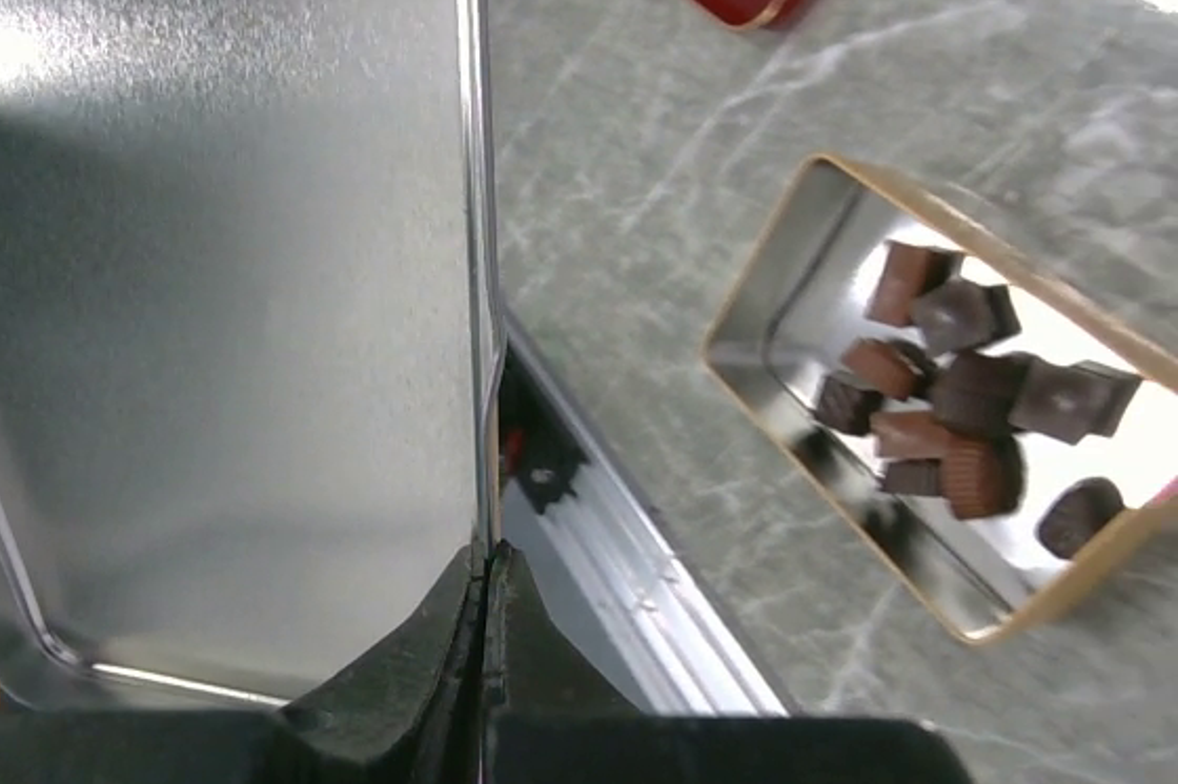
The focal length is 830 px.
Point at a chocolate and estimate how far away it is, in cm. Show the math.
Location: (960, 318)
Edge pixels: (952, 280), (974, 348)
Size in pixels = sqrt((974 - 952)^2 + (348 - 280)^2) = 71 px
Actual size: about 3.0 cm
Depth = focal length * actual size / size in pixels = 830 * 3.0 / 71 = 35.1 cm
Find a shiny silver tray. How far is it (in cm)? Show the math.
Location: (983, 572)
Edge pixels: (784, 202), (1120, 556)
Size in pixels = sqrt((1120 - 784)^2 + (556 - 202)^2) = 488 px
Actual size: about 19.6 cm
Depth = focal length * actual size / size in pixels = 830 * 19.6 / 488 = 33.3 cm
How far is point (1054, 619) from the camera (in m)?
0.33
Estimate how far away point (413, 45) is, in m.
0.11
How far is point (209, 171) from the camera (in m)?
0.12
